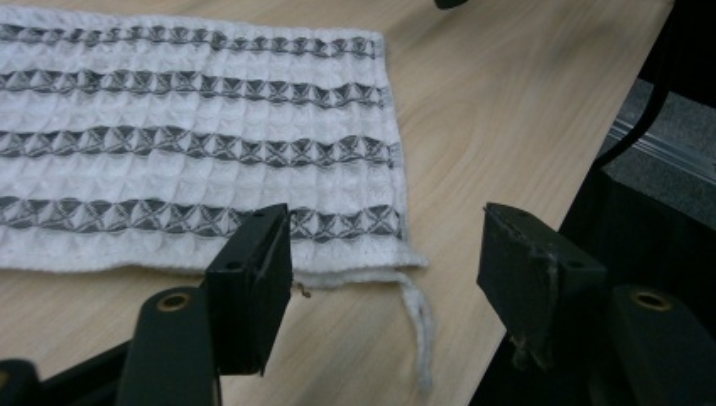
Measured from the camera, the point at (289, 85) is 7 inches away.
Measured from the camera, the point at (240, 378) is 4 inches away.
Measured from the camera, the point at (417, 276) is 5 inches away.
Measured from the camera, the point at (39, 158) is 5 inches away.
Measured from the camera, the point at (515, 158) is 6 inches away.
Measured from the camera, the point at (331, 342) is 5 inches away.
